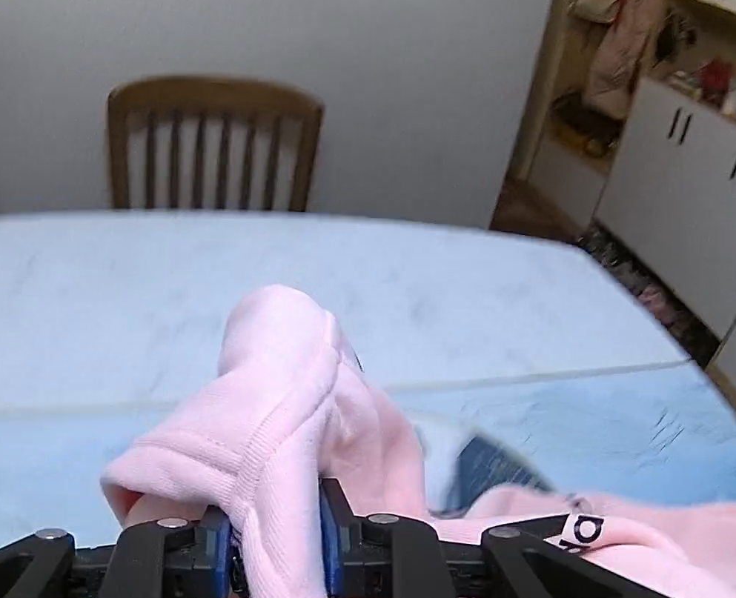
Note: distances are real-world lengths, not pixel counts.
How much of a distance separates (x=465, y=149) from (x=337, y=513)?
1330mm

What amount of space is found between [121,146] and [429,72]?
69.9 cm

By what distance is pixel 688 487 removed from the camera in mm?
422

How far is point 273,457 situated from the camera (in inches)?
4.64

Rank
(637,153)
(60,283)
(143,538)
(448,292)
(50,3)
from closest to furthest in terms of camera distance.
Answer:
(143,538) < (60,283) < (448,292) < (50,3) < (637,153)

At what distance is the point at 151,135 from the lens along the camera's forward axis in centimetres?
105.8

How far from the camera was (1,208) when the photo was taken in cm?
107.0

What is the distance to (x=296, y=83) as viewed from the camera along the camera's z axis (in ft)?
3.710

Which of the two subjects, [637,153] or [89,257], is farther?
[637,153]

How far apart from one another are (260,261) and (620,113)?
2.716 meters

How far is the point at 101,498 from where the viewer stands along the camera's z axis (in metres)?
0.294

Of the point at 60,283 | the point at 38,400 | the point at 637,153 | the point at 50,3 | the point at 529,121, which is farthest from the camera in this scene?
the point at 529,121

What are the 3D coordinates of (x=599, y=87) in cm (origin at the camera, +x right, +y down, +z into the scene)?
(132.3, -119.0, 274.2)

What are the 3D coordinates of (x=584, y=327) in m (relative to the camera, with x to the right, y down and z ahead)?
(0.248, 0.027, 0.598)

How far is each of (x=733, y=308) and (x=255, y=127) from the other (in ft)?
6.641

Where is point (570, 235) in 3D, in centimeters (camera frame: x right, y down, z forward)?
(113.4, -36.9, 293.6)

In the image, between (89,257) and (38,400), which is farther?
(89,257)

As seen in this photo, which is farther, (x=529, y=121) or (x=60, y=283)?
(x=529, y=121)

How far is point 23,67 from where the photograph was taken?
3.005 feet

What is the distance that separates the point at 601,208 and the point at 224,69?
89.36 inches

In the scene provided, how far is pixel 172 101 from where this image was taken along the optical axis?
103.6 centimetres

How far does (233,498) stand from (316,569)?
0.024 m

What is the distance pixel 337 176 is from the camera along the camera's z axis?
4.218 feet
